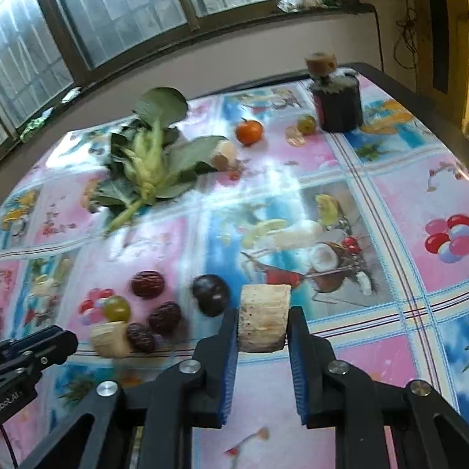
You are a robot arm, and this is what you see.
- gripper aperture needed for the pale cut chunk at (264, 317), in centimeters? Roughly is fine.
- about 2 cm
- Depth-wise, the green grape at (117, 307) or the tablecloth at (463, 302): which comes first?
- the tablecloth
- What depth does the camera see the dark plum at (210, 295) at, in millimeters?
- about 158 mm
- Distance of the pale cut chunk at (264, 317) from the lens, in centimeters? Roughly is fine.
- about 10 cm
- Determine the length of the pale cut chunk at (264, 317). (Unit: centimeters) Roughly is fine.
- about 3 cm
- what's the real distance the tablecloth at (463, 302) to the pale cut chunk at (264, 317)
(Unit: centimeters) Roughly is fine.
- about 12 cm
